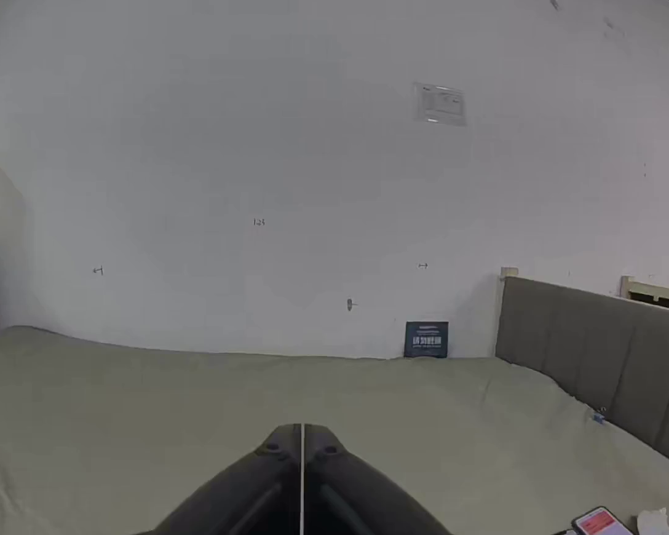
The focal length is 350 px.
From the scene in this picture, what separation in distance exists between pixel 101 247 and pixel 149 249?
0.219 m

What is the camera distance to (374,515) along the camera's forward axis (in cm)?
6.2

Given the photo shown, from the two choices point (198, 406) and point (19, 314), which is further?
point (19, 314)

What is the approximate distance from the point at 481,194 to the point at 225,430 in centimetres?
124.3

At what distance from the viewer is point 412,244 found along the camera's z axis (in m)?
1.312

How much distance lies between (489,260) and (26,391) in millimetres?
1642

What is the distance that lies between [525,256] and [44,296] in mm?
2089

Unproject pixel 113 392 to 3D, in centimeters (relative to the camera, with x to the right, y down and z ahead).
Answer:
(-57.1, 32.6, 75.1)

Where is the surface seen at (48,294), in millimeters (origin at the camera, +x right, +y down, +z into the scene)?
(-1216, 108, 1161)

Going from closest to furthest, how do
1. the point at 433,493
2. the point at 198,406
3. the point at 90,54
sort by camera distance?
1. the point at 433,493
2. the point at 198,406
3. the point at 90,54

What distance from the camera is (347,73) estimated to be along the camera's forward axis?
4.048ft

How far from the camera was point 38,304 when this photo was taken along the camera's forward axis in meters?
1.158

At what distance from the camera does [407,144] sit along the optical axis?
128.2cm

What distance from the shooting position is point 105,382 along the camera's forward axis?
0.797 metres

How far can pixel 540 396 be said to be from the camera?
2.719 ft

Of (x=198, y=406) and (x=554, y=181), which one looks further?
(x=554, y=181)

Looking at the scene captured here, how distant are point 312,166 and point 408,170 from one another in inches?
14.35

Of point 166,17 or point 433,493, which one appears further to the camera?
point 166,17

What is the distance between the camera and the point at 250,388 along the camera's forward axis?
0.907 metres

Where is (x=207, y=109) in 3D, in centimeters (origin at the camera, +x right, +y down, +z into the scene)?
(-47.2, -60.3, 118.5)

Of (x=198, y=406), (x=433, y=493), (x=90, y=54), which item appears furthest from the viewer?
(x=90, y=54)

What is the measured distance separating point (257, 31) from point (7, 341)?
157.4 centimetres

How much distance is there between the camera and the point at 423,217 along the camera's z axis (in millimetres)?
1310
